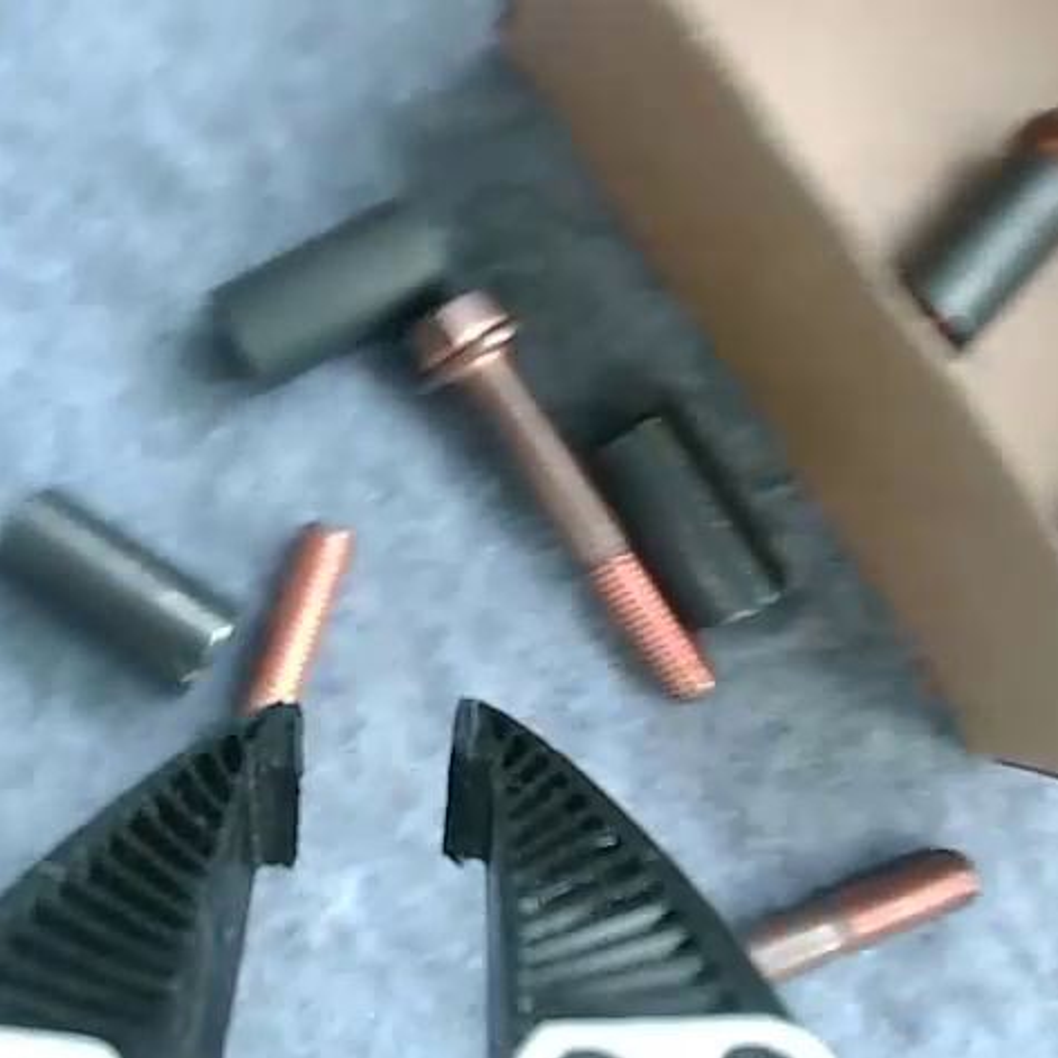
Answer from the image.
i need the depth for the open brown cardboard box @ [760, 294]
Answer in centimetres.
15.1 centimetres
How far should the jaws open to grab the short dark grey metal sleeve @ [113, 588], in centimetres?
1.5 centimetres
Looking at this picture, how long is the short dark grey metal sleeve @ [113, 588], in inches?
1.4 inches
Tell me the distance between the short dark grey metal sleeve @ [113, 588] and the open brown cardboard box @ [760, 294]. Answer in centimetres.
10.5 centimetres
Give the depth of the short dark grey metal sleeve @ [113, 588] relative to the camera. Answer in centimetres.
14.5 centimetres
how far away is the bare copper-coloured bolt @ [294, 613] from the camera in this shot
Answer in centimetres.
15.7 centimetres
